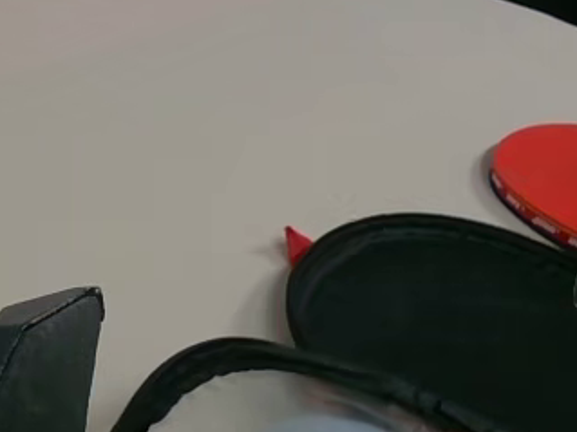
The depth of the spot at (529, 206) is 39.4 centimeters.
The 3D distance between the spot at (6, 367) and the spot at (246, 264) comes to 26.4 centimeters.
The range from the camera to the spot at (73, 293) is 9.8 centimeters.
